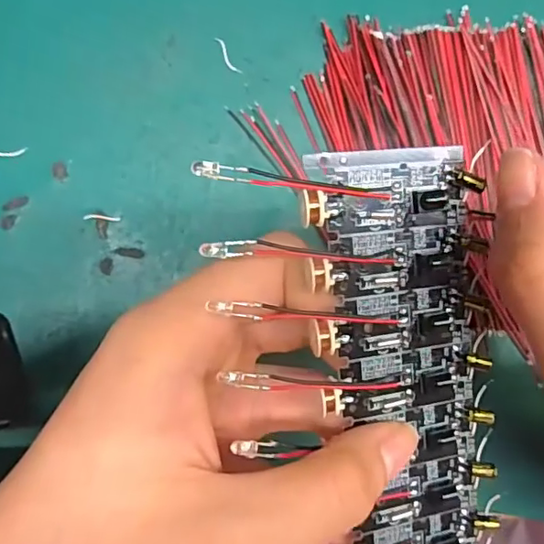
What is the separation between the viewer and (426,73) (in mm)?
240

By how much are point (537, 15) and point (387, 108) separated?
9.0 cm

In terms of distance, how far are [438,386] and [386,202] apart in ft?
0.167

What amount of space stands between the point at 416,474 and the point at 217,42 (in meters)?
0.198

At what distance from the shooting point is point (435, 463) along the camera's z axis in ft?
0.488

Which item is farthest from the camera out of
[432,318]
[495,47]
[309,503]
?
[495,47]

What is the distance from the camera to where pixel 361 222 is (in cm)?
13.7

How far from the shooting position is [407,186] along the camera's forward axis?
0.138m

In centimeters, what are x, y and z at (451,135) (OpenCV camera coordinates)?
(7.8, -5.9, 23.9)

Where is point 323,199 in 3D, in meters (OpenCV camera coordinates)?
(0.012, -0.017, 0.131)

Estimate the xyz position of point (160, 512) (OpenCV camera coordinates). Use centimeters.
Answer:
(-2.2, 4.8, 11.7)

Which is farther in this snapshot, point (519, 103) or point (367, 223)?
point (519, 103)

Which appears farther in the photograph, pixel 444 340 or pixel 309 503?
pixel 444 340

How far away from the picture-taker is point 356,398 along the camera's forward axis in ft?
0.466

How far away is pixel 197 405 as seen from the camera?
126 millimetres

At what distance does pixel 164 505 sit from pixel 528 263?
0.091m

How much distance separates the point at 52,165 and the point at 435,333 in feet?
0.597

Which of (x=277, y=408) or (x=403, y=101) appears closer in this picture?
(x=277, y=408)

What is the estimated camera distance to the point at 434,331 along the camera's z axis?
0.144 m

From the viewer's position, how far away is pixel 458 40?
0.240 metres

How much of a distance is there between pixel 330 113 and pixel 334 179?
12.8 cm

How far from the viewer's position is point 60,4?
256 mm

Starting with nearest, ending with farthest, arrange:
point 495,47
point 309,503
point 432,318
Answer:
point 309,503, point 432,318, point 495,47
